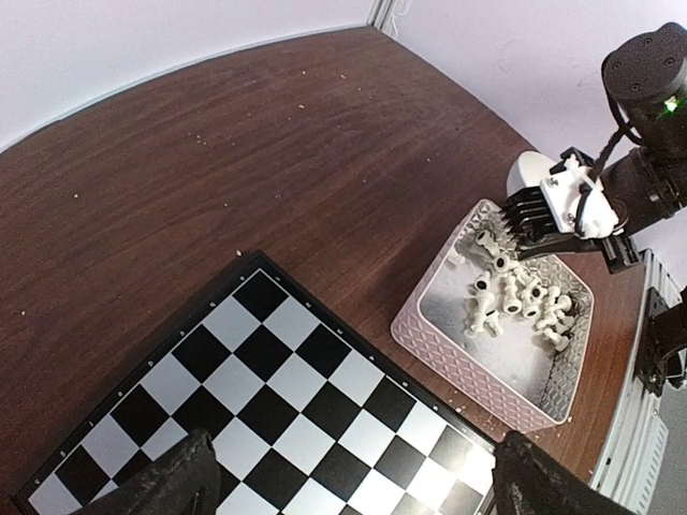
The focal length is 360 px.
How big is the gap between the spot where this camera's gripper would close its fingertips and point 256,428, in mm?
152

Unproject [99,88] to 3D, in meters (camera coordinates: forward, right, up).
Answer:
(0.344, -0.325, 0.230)

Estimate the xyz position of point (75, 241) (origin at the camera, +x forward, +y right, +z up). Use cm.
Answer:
(25.2, -24.3, 2.3)

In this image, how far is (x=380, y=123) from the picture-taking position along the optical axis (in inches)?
17.40

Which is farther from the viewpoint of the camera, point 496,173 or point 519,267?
point 496,173

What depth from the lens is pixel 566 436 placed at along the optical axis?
299 millimetres

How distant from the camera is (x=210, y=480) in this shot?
0.088m

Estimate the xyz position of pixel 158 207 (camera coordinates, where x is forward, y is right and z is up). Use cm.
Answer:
(29.3, -17.7, 5.5)

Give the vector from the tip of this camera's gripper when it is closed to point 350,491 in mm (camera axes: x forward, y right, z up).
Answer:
(121, -3, -99)

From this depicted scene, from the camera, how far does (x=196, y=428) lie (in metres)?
0.206

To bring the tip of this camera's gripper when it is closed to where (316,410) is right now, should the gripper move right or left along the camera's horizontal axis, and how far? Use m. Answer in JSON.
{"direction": "left", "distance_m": 0.027}

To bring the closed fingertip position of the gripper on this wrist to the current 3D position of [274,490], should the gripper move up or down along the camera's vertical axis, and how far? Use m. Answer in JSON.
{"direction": "down", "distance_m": 0.092}

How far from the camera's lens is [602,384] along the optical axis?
0.346 meters

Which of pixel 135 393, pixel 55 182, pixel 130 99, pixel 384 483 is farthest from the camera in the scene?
pixel 130 99

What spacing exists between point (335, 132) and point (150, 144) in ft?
0.692

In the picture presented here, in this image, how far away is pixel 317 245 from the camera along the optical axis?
0.323 metres

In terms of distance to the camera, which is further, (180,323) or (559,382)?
(559,382)

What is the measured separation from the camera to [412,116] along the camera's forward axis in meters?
0.473

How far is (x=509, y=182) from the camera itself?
400 mm

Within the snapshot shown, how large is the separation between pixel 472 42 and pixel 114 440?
0.764 metres

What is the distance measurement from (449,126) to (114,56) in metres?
0.472

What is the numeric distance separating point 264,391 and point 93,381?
13.1 centimetres

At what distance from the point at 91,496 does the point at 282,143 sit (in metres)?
0.368

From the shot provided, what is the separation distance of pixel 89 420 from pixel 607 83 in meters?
0.394

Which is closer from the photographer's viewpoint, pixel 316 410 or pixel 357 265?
pixel 316 410

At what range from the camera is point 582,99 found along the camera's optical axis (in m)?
0.494

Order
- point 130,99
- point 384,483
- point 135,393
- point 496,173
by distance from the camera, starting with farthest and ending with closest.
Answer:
point 496,173 → point 130,99 → point 384,483 → point 135,393
